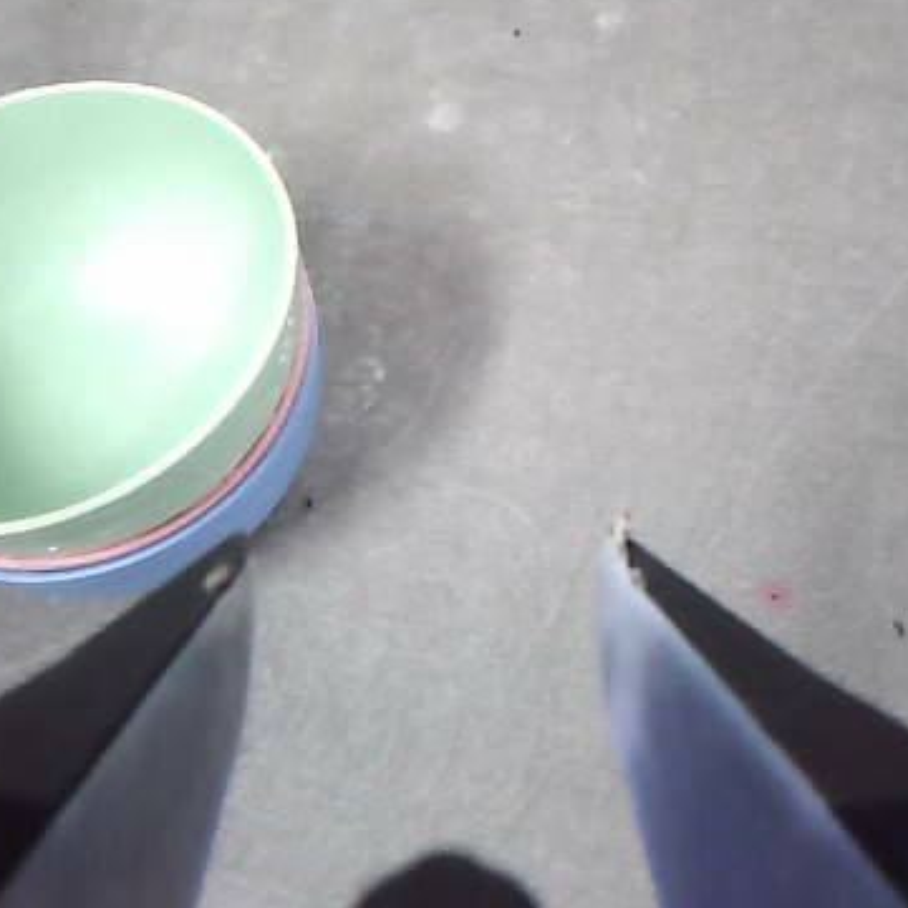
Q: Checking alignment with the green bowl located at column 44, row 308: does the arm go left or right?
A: Left
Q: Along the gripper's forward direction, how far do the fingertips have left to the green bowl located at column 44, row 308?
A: 23.5 cm
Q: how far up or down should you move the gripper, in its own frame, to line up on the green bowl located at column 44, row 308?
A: Down 4.8 cm
